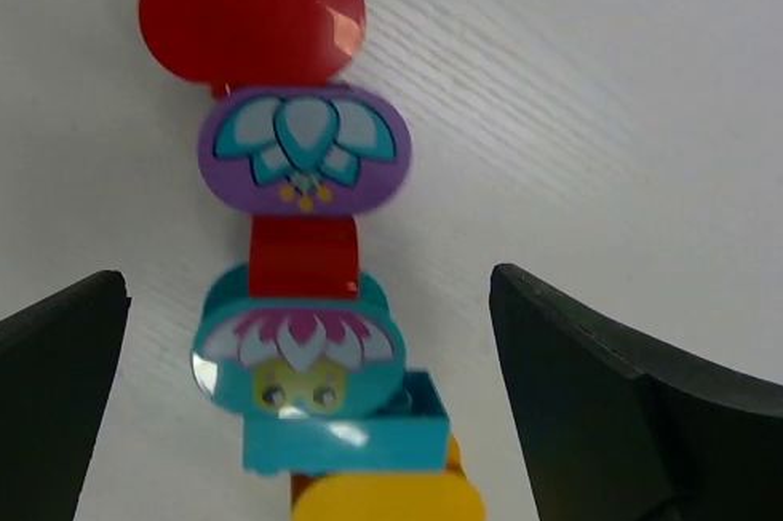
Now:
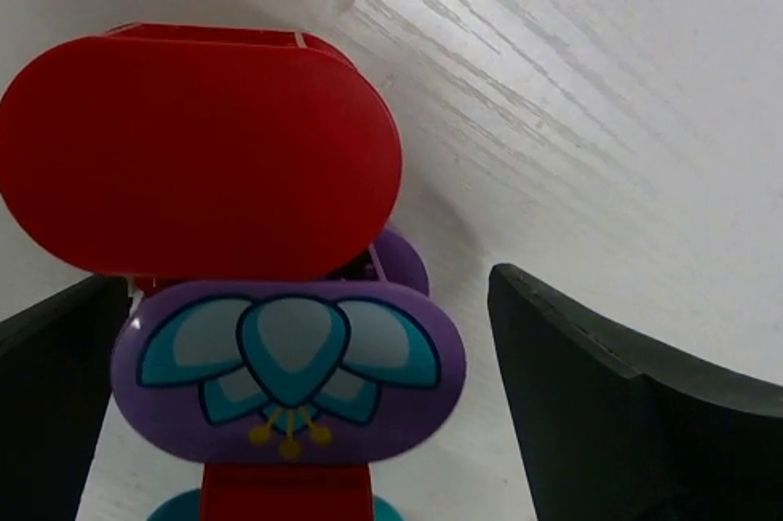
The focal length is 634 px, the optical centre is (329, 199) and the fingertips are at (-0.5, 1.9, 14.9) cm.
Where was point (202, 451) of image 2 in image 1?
[252, 206]
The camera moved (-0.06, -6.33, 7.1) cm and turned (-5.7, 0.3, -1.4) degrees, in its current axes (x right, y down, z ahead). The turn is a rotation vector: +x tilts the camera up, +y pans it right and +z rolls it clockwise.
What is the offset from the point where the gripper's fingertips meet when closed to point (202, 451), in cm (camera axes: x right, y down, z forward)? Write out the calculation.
Match in image 1: (252, 206)
Lens distortion: small
Without the rotation = (252, 206) rotated by (5.7, -0.3, 1.4) degrees = (249, 141)
Parallax in y = 141 − 451 = -310 px
Pixels from centre = 141 − 199 = -58 px
Depth = (focal length × move down − pixels from centre × move ahead) / parallax = (634 × (-6.33) − (-58) × 7.1) / (-310) = (-4013.22 − (-411.8)) / (-310) = -3601.42 / (-310) = 11.6 cm
Right of the camera = (x − centre x) × depth / focal length = (202 − 329) × 11.6 / 634 = -2.3 cm
Down from the camera = (y − centre y) × depth / focal length = (451 − 199) × 11.6 / 634 = 4.6 cm
Offset = (right, down, depth) − fingertips = (-2.3, 4.6, 11.6) − (-0.5, 1.9, 14.9) = (-1.8, 2.7, -3.3) cm
Would closing now pinch that exact spot? maybe
